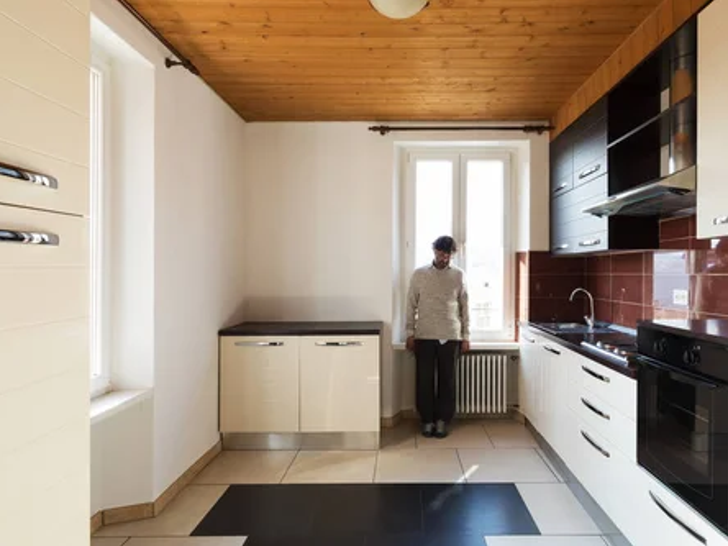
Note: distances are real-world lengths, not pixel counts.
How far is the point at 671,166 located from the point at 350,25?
168 cm

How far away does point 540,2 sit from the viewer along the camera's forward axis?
2047 millimetres

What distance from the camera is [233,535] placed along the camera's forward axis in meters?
2.27

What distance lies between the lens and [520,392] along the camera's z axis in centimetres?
366

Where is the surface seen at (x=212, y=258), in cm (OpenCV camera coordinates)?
(-101, -10, 322)

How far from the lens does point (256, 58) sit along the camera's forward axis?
2725mm

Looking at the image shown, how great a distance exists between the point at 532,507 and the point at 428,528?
0.59 meters

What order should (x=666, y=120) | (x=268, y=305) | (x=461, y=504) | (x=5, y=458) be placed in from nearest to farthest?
(x=5, y=458) → (x=666, y=120) → (x=461, y=504) → (x=268, y=305)

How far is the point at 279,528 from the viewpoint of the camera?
7.58 ft

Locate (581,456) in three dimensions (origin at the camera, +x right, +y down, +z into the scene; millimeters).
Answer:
(1153, 970, 2334)

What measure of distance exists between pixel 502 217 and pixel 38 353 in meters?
3.60

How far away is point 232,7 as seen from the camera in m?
2.22

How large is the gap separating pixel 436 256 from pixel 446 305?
385mm

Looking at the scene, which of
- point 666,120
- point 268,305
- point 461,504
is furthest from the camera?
point 268,305

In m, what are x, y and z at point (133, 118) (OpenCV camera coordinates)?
(-1.16, -0.79, 2.48)

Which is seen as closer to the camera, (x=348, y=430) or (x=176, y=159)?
(x=176, y=159)

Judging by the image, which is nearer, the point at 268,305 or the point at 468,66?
the point at 468,66

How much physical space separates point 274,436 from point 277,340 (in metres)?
0.71

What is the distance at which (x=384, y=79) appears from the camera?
2.94m

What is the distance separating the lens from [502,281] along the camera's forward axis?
397 centimetres

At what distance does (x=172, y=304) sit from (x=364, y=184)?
1.78 m

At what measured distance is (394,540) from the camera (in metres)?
2.16

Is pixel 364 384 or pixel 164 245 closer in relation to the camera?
pixel 164 245
